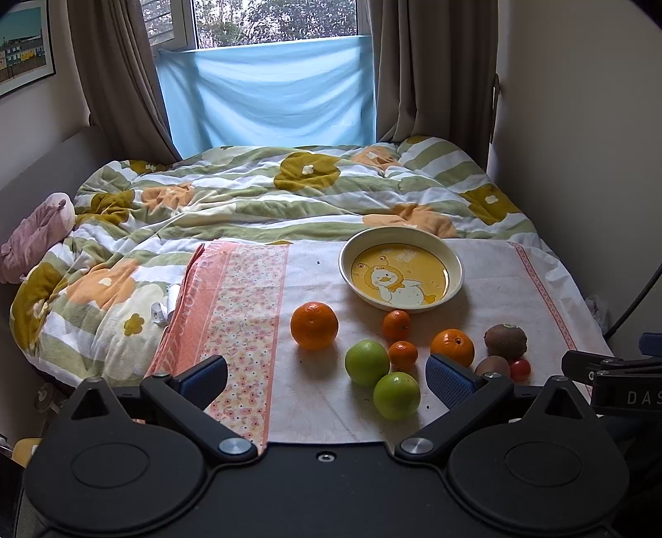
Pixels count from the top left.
### Not the pixel distance, the real one: how far is the kiwi at (504, 340) from the orange fruit at (313, 324)? Roughly is fine.
0.26 metres

### How wide should I open the fingers to get around the orange fruit at (313, 324)? Roughly is fine.
0.06 metres

### How much distance lies between the green fruit at (366, 359) and the flowered quilt at (81, 309), point to point? Roughly is fine.
0.81 metres

### Work out which of the flowered quilt at (81, 309) and the orange fruit at (313, 324) is closer to the camera.
the orange fruit

### Compute the depth of the kiwi at (504, 340) in camera coordinates. Roughly is fine.
0.36 metres

